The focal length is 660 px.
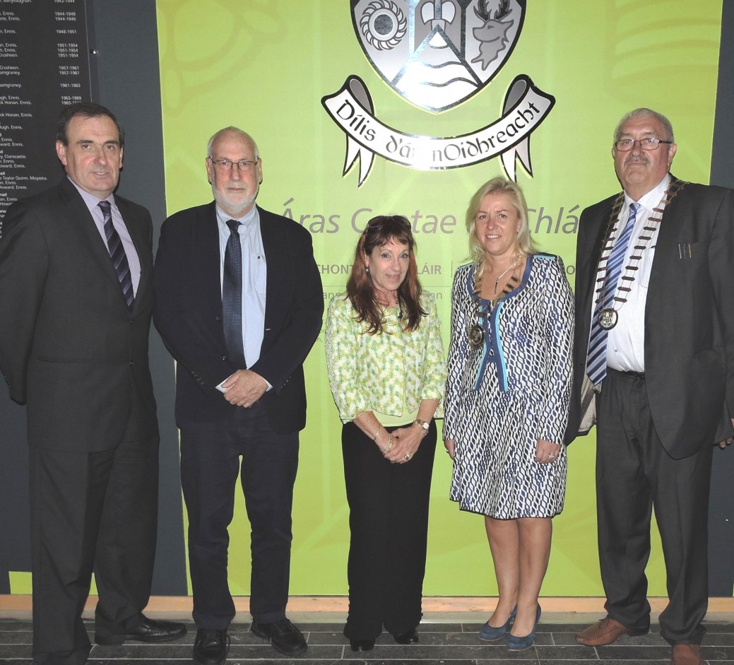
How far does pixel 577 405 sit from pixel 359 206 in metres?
1.29

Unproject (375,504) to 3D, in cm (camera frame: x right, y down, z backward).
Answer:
(4, 70, -268)

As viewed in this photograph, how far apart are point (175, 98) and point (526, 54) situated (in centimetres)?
155

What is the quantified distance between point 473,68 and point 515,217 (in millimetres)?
753

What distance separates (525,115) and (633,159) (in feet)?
1.78

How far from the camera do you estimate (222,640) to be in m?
2.81

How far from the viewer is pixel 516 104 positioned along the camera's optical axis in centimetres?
289

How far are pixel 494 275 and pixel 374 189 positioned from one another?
701 mm

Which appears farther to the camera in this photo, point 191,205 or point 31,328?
point 191,205

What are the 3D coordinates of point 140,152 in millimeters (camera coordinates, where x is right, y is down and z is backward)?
(-1007, -803, -2977)

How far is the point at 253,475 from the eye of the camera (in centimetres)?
277

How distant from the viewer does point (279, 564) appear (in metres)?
2.85

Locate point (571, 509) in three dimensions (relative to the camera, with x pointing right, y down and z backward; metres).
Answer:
(0.97, 0.84, -3.10)

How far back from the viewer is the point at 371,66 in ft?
9.48

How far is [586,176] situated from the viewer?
2935mm

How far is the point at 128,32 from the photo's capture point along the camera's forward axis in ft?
9.52

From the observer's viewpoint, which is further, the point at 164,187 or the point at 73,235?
the point at 164,187

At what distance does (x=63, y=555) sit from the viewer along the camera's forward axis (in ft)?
8.51

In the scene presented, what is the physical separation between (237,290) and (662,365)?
66.3 inches

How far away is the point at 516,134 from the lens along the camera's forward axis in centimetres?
291
